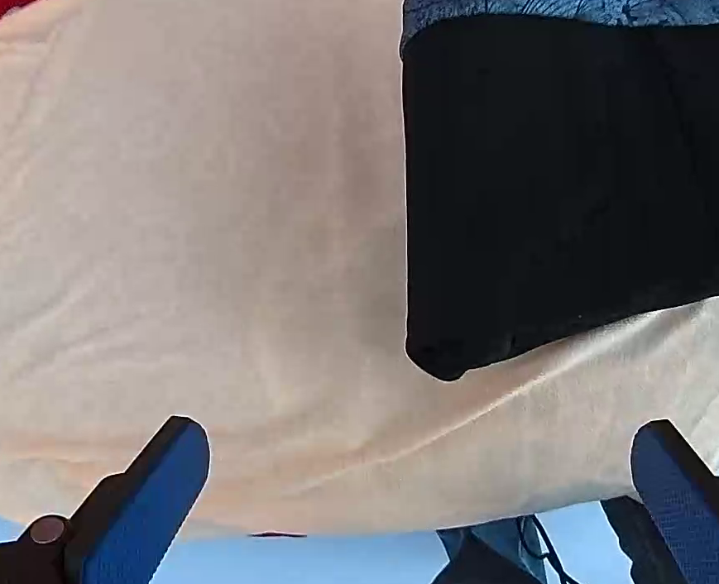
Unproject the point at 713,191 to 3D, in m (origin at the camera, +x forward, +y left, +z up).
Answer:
(0.218, -0.186, 0.052)

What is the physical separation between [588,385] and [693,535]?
0.786 ft

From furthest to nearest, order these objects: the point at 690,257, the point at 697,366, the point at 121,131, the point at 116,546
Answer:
the point at 121,131 → the point at 697,366 → the point at 690,257 → the point at 116,546

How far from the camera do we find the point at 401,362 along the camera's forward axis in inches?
12.64

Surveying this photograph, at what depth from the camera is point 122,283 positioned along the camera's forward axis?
34.3 cm

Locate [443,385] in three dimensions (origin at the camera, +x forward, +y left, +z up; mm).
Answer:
(312, -52, -59)

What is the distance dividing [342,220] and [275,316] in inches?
3.05

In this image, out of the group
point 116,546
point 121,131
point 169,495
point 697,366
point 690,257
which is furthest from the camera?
point 121,131

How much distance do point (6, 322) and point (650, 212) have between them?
1.524 feet

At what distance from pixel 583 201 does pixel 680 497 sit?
0.182 meters

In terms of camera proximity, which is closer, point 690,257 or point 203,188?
point 690,257

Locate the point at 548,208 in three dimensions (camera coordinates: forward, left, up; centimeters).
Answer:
(23.6, -9.2, 4.1)

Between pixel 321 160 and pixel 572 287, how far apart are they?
7.66 inches

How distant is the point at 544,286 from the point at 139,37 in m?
0.392

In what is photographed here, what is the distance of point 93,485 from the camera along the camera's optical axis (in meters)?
0.343

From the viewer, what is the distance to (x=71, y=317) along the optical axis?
34.3 centimetres

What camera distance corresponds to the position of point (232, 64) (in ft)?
1.204

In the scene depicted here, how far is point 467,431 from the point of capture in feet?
1.020

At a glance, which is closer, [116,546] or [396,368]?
[116,546]

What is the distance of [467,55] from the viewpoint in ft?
0.798

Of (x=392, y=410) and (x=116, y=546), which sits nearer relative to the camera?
(x=116, y=546)

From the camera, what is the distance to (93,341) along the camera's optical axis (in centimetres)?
33.9

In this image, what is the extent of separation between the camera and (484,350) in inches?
10.20
